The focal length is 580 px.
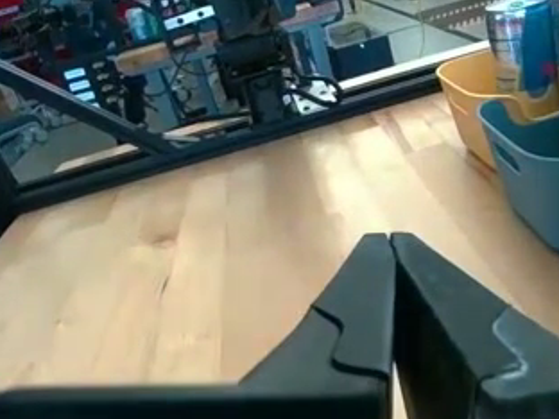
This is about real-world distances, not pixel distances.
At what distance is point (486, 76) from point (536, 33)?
0.120 meters

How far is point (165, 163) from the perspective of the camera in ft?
2.702

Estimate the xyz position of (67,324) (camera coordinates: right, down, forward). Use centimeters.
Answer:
(-18.0, 9.8, 52.7)

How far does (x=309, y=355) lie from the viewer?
0.065 meters

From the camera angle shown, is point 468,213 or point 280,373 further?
point 468,213

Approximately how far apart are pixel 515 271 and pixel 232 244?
0.271m

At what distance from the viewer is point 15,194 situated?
82.6 cm

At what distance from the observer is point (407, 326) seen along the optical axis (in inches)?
3.58

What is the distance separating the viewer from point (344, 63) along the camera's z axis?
2.124 m

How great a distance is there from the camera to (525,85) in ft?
1.429

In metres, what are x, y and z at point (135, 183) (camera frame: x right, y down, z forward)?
(-0.193, -0.037, 0.812)

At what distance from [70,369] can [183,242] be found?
175 mm

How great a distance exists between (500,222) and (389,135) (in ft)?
0.870

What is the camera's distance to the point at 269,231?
0.563 meters

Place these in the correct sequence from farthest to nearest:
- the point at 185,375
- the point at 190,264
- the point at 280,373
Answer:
the point at 190,264
the point at 185,375
the point at 280,373

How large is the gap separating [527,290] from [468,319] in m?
0.322

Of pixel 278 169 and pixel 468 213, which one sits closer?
pixel 468 213

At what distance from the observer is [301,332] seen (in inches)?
2.75

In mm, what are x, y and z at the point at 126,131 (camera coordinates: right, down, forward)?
(-206, -107, 813)

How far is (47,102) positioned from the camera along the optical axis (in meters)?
0.784

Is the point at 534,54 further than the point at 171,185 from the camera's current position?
No

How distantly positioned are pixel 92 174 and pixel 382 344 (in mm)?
818

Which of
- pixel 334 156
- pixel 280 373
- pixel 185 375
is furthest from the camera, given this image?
pixel 334 156
